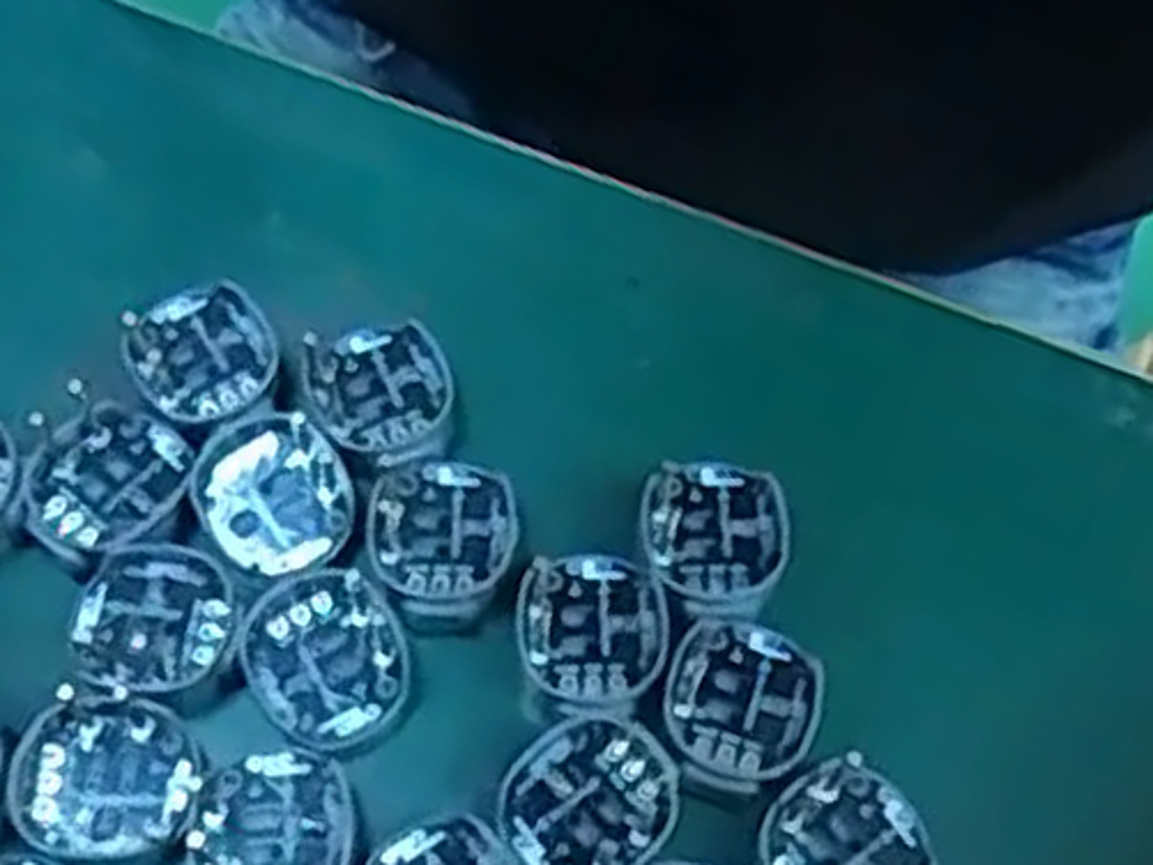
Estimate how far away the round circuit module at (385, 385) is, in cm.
29.3
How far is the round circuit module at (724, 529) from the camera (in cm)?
28.4
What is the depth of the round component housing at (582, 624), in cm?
27.4
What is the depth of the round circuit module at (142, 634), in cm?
26.6
